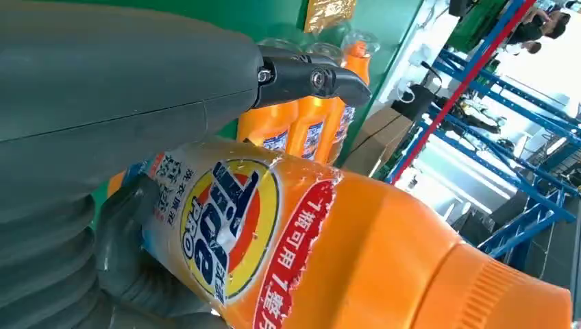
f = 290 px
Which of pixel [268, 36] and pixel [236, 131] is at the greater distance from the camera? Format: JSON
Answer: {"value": "pixel [236, 131]"}
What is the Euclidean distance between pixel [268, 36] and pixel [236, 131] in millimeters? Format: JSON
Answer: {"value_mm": 132}
